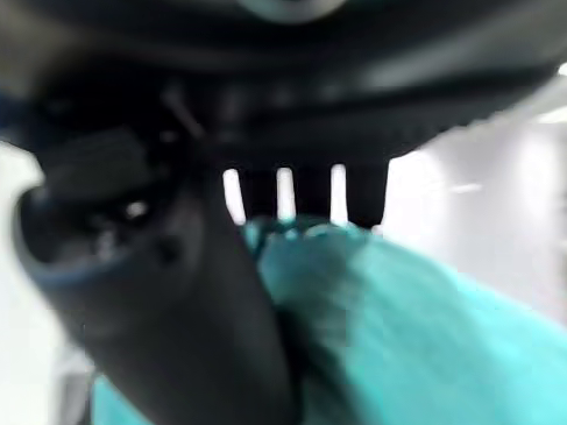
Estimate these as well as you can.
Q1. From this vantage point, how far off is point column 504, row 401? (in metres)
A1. 0.079m

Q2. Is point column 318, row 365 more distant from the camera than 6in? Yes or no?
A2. no

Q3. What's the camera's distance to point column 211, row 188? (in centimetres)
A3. 7.7cm

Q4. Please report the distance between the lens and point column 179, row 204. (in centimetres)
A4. 7.1cm

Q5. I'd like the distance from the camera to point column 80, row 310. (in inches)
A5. 2.8in

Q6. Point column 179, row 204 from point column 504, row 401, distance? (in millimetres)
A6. 87mm

